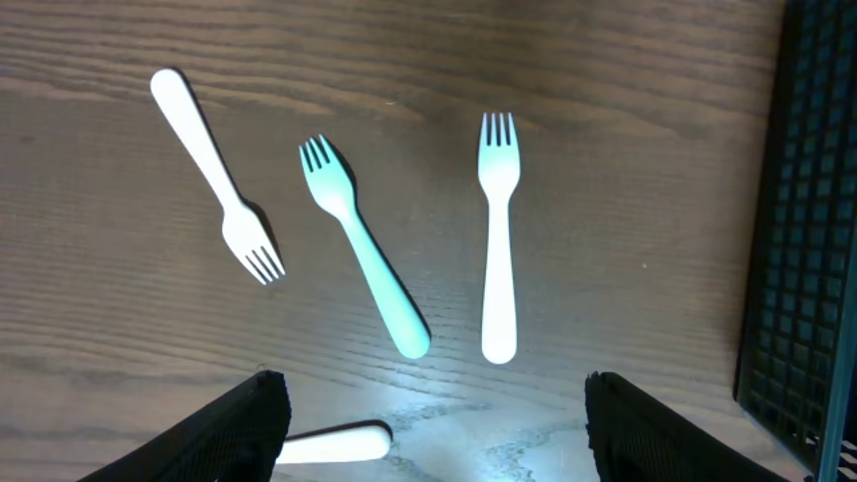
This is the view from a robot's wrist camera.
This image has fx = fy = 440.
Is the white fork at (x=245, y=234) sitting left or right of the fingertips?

left

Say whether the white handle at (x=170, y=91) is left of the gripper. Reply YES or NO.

YES

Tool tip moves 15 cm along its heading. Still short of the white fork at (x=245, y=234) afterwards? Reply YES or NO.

YES

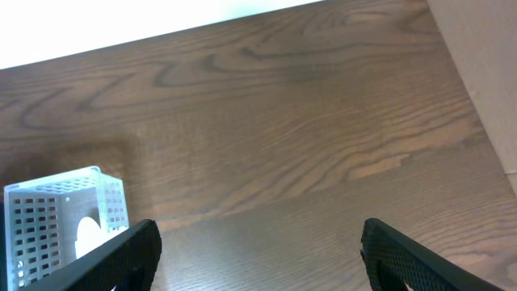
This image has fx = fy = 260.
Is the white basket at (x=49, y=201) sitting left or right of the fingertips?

left

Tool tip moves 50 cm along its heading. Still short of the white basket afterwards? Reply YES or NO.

NO

